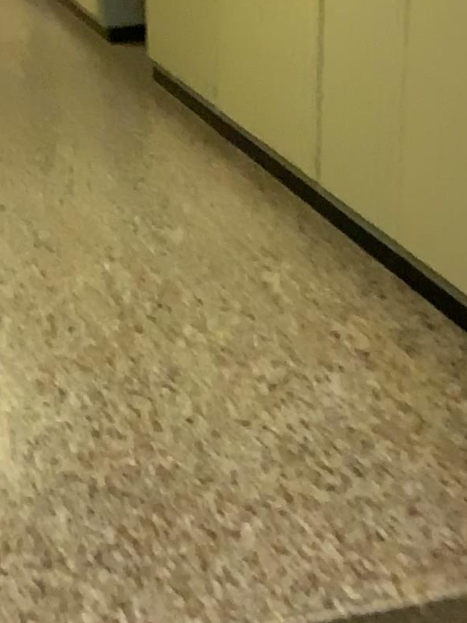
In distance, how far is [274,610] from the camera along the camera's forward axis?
2.45m

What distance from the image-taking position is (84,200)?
479cm

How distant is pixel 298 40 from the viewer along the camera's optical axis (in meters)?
4.45

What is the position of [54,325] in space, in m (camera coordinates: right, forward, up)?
(-0.54, 3.74, -0.04)

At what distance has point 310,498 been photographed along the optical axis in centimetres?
282

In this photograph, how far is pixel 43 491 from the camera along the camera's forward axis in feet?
9.40

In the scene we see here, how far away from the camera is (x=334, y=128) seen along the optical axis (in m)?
4.25

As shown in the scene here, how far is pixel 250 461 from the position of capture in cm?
298

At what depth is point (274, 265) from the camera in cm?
416

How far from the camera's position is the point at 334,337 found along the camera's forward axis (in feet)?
11.9
